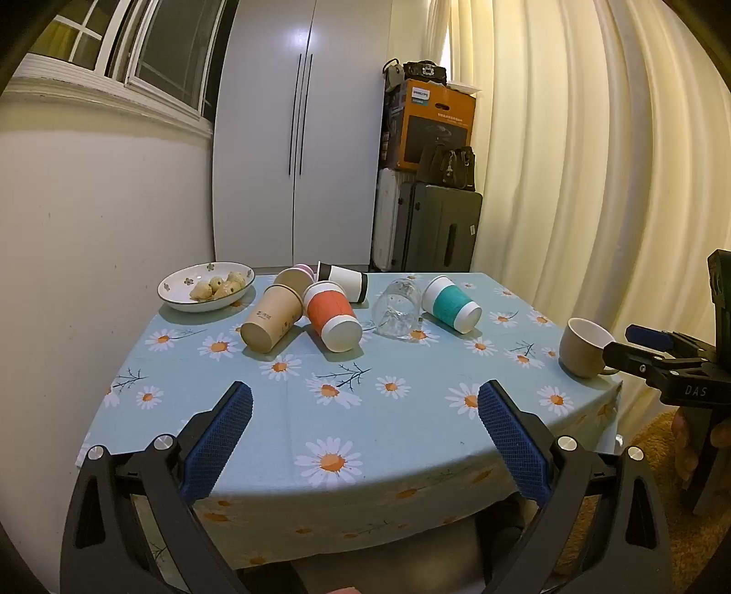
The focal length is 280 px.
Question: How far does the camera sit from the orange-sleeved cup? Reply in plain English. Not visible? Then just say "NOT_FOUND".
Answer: Approximately 370 millimeters.

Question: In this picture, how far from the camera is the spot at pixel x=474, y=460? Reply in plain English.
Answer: Approximately 246 millimeters.

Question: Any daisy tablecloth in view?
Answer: yep

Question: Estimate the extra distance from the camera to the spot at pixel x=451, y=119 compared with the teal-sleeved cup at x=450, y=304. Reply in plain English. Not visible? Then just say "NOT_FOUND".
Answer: The gap is 817 millimeters.

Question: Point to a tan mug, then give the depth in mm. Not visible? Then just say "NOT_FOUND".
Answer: x=586, y=347, 325 millimeters

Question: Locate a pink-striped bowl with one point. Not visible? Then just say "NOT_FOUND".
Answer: NOT_FOUND

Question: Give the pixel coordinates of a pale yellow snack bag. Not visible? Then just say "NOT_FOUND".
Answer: NOT_FOUND

